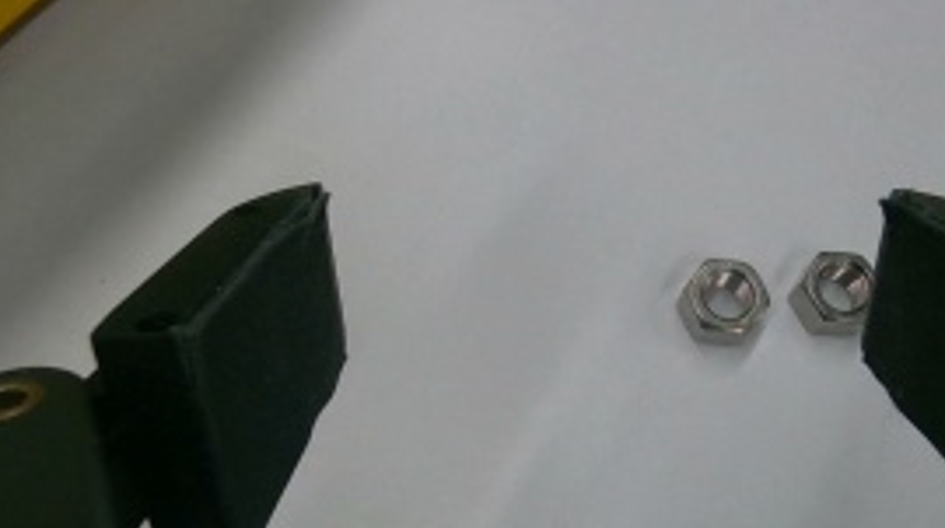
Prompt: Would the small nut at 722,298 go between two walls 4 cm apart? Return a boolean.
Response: true

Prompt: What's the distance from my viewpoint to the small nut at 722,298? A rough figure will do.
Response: 0.21 m

